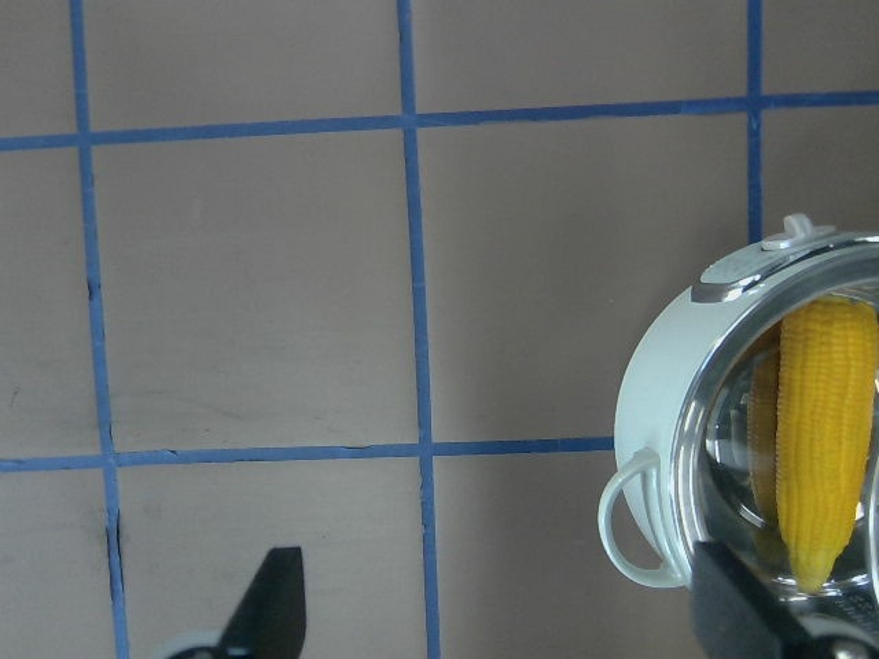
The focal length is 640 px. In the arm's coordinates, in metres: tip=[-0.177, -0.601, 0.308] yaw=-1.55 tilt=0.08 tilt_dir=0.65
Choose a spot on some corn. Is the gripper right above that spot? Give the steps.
Corn: at (831, 335)
Where the gripper would land: (479, 392)
Offset right in the image ≈ 0.198 m
Offset up in the image ≈ 0.044 m
Image right, in the arm's axes = (cos(yaw), sin(yaw)) = (cos(-1.55), sin(-1.55)) = (0.021, -1.000)
Image up, in the arm's axes = (-sin(yaw), cos(yaw)) = (1.000, 0.021)
Move = offset right · image right + offset up · image up = 0.198 · (0.021, -1.000) + 0.044 · (1.000, 0.021) = (0.048, -0.197) m
Goal = tip + move = (-0.177, -0.601) + (0.048, -0.197) = (-0.129, -0.798) m
Length of the move = √(0.048² + (-0.197)²) = 0.203 m
Lined up (within 0.02 m)? 0.203 ≥ 0.02, so no
